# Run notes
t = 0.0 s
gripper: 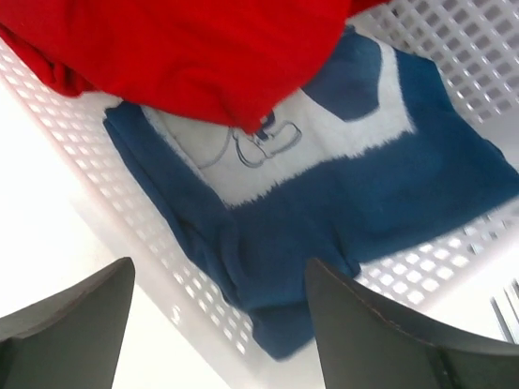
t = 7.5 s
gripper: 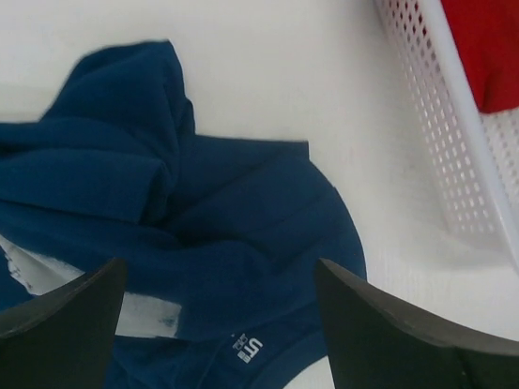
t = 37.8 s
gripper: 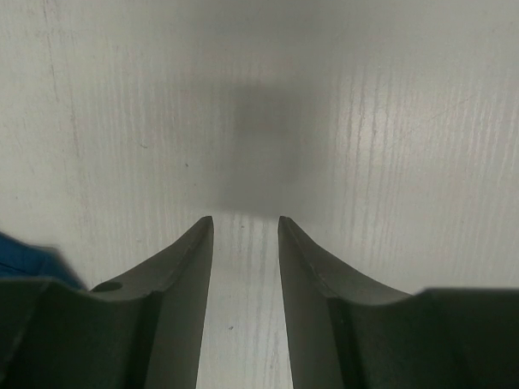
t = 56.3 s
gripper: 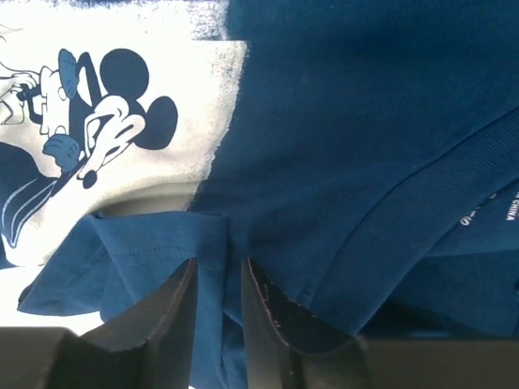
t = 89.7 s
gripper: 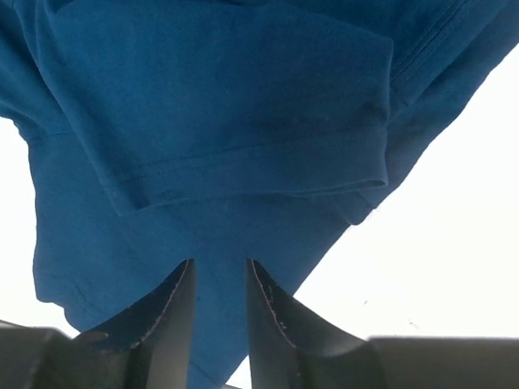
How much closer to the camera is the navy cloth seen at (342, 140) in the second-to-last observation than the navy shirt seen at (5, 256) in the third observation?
6.4cm.
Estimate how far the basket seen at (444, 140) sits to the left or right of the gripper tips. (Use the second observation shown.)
Right 18.6cm.
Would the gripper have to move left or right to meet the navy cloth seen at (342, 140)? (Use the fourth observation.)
Right.
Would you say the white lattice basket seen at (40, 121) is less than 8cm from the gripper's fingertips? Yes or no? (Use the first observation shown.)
No.
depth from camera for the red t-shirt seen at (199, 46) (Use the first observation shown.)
About 23.3cm.
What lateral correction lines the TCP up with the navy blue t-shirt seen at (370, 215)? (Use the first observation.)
Right 9.8cm.
